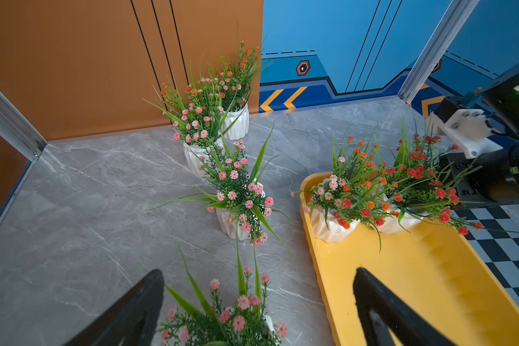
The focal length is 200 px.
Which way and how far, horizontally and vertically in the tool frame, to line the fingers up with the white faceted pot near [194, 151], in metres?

left: 0.133 meters; down: 0.064 meters

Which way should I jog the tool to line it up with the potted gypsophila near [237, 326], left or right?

left

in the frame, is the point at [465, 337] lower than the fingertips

yes

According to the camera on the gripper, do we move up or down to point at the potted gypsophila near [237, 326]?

down

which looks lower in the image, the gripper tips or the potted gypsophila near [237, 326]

the potted gypsophila near [237, 326]

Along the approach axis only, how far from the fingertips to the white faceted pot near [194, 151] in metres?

about 0.310 meters

